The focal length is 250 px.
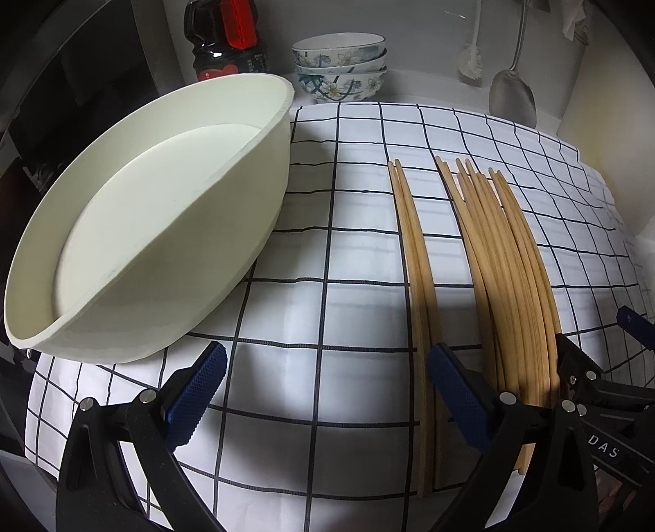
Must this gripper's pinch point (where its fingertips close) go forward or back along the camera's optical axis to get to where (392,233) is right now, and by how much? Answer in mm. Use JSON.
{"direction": "forward", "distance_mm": 31}

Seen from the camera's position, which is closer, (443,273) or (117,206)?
(443,273)

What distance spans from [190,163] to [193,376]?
0.618 ft

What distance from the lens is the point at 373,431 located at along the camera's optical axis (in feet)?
0.330

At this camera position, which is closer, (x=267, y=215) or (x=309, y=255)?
(x=267, y=215)

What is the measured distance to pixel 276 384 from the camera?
115 mm

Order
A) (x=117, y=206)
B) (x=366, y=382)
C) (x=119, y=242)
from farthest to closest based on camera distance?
(x=117, y=206)
(x=119, y=242)
(x=366, y=382)

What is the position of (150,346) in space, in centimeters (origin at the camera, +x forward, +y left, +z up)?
(10.0, 8.9, -3.7)

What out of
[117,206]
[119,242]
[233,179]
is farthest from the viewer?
[117,206]

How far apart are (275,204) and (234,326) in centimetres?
7.2

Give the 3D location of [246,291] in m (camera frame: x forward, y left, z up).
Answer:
(0.144, 0.048, -0.010)

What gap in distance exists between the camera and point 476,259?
146 mm

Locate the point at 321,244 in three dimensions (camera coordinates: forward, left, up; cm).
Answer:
(15.8, 0.4, 1.8)

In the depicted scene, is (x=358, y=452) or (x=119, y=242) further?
(x=119, y=242)

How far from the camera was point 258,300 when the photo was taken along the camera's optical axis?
140 mm

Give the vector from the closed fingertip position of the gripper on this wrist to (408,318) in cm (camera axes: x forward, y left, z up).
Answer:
(0.0, -4.4, 1.1)

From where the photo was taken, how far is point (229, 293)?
143mm

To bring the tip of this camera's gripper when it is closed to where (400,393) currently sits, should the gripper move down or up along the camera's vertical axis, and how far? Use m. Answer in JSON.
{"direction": "down", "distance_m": 0.024}

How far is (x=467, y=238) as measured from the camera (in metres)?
0.155

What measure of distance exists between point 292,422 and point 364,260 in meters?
0.100

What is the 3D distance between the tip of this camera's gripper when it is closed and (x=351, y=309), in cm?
2.1

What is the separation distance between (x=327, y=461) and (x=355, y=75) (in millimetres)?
332

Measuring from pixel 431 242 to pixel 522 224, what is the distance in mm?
94

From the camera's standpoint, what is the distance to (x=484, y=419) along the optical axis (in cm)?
5.8

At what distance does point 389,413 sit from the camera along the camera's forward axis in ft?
0.344

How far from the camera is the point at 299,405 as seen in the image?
10.9 cm

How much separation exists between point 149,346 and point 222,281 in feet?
0.170
